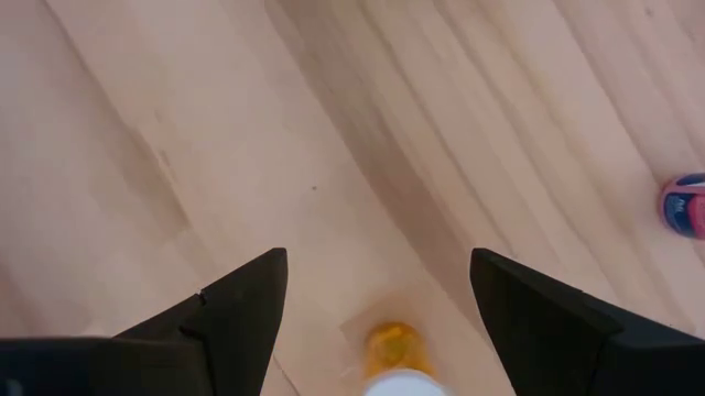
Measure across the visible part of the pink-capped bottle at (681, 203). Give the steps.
Actual size: about 3.3 cm
Opposite edges: (681, 176), (681, 234)
Apparent size = 234 - 176 = 58 px
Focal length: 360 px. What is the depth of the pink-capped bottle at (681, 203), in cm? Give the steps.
Distance from the camera = focal length * actual size / apparent size = 360 * 3.3 / 58 = 20.5 cm
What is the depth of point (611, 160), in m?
0.212
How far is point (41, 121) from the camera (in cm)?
23.0
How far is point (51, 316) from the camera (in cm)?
24.0
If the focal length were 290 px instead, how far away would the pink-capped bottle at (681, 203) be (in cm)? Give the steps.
Distance from the camera = focal length * actual size / apparent size = 290 * 3.3 / 58 = 16.5 cm
